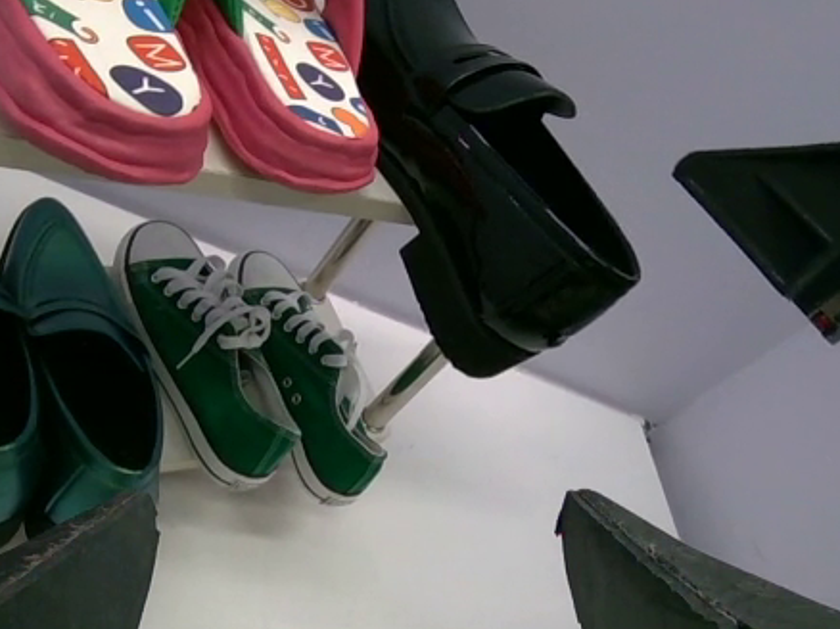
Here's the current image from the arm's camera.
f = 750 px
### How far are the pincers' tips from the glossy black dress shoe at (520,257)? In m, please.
0.253 metres

